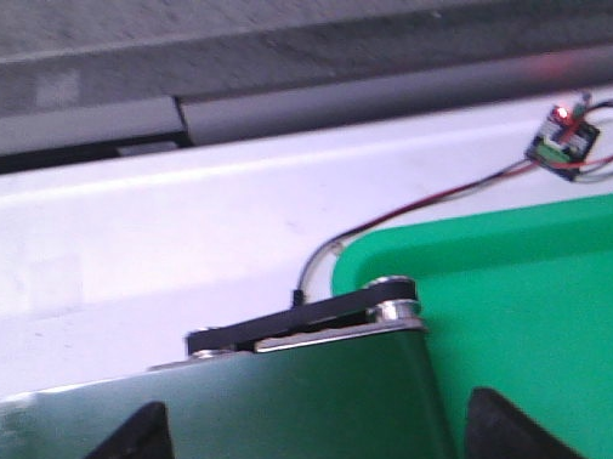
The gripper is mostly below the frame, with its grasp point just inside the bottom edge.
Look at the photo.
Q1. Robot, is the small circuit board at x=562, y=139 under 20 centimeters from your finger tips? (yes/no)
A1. no

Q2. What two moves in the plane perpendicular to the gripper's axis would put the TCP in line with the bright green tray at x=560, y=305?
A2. right: 14.3 centimeters, down: 6.7 centimeters

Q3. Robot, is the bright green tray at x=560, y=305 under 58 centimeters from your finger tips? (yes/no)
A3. yes

